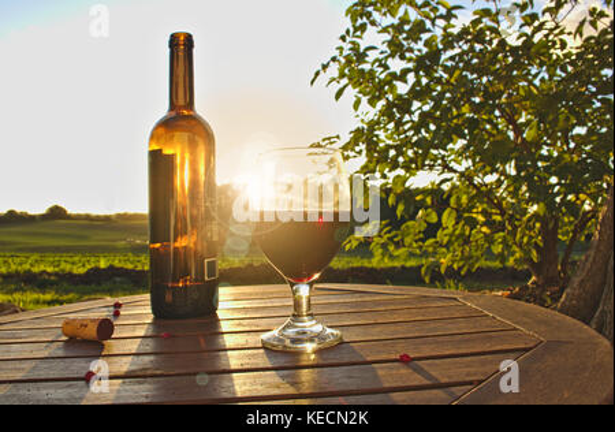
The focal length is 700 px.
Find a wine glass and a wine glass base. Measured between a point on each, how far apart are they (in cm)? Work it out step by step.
Wine glass: at (301, 233), depth ≈ 62.4 cm
Wine glass base: at (301, 336), depth ≈ 60.1 cm
Difference across the image ≈ 8.9 cm
Depth difference = 62.4 - 60.1 = 2.3 cm
Total distance = √(difference across the image² + depth difference²) = √(8.9² + 2.3²) = 9.2 cm
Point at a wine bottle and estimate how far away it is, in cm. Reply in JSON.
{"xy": [182, 200], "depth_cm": 71.4}
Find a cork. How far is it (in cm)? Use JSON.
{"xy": [88, 328], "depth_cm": 63.1}
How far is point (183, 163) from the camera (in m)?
0.73
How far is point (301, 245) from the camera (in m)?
0.63
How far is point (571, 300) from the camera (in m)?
0.91
